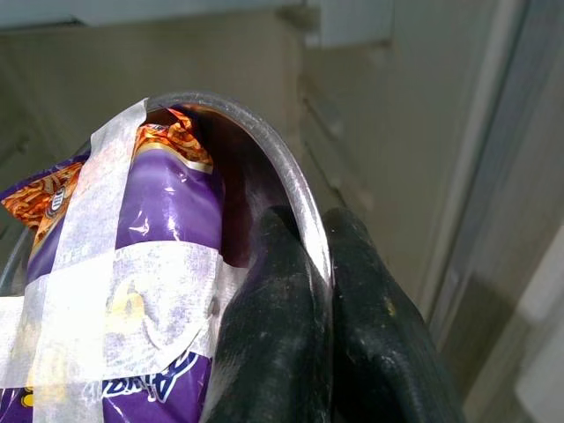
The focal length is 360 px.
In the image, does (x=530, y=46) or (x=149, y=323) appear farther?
(x=530, y=46)

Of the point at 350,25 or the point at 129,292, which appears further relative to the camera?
the point at 350,25

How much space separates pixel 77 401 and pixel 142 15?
16.6 cm

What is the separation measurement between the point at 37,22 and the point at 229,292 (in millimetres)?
164

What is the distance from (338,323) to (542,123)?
0.404 ft

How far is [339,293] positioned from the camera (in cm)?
6.5

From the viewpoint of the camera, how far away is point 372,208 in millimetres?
296

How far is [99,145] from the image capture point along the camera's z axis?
13.4 centimetres

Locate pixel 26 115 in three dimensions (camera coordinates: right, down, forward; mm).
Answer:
(-308, -112, 424)

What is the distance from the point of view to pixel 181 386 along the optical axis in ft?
0.279

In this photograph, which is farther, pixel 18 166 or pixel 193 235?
pixel 18 166

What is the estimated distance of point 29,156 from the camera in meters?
0.431

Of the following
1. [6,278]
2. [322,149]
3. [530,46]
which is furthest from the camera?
[322,149]

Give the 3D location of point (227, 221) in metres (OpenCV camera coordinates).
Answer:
(-0.020, 0.005, 0.129)

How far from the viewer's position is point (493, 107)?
0.147 meters

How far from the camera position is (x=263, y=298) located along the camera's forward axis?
61mm

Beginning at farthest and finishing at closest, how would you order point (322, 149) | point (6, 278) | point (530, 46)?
point (322, 149), point (6, 278), point (530, 46)

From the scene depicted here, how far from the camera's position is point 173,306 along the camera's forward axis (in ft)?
0.305

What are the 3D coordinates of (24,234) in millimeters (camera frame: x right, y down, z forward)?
(-112, 12, 153)

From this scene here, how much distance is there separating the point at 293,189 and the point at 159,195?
0.046 metres

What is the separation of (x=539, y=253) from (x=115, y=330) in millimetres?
160

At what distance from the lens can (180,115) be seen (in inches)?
4.76

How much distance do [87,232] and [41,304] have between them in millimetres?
25
